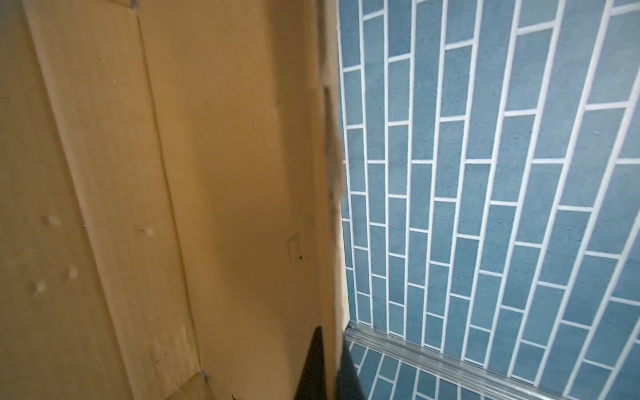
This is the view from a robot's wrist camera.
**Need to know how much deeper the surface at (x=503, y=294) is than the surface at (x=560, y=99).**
11.9cm farther.

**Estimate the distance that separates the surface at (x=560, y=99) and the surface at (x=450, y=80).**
It's about 13.4cm.

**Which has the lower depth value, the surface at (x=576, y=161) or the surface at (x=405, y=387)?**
Should be the surface at (x=576, y=161).

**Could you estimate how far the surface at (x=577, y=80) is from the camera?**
Depth: 27.9cm.

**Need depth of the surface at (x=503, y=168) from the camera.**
Around 34.6cm.

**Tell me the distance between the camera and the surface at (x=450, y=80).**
Looks like 34.0cm.

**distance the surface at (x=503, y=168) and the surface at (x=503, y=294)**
Straight line: 21.9cm.

